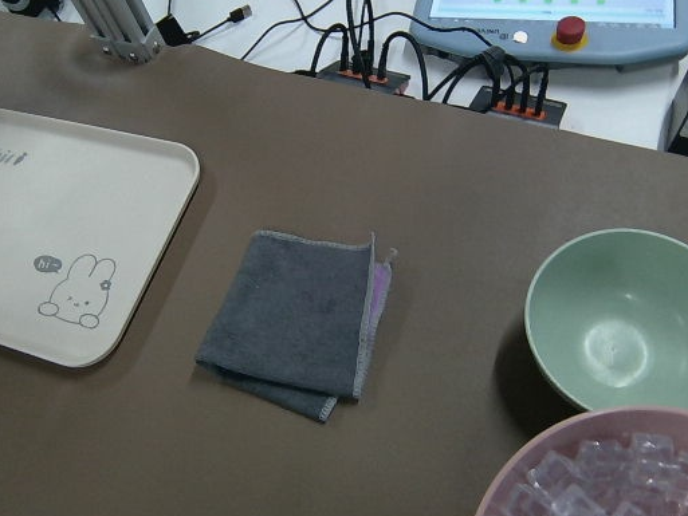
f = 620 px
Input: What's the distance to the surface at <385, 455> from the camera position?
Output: Roughly 42.9 cm from the viewpoint.
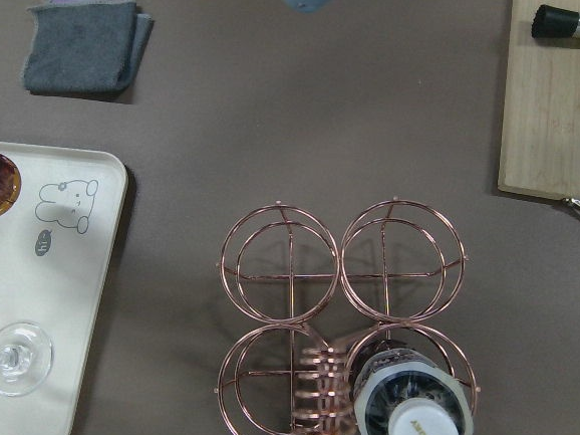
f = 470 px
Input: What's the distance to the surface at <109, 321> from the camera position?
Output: Roughly 45.8 cm from the viewpoint.
